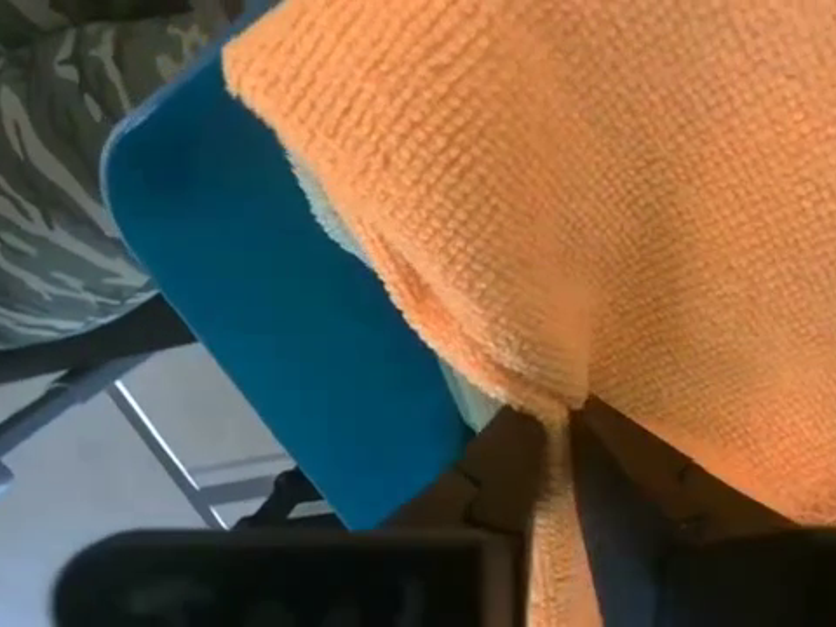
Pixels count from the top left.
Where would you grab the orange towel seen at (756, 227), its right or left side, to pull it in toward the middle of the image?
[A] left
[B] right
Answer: [A]
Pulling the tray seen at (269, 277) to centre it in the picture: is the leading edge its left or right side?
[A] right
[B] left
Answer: [A]
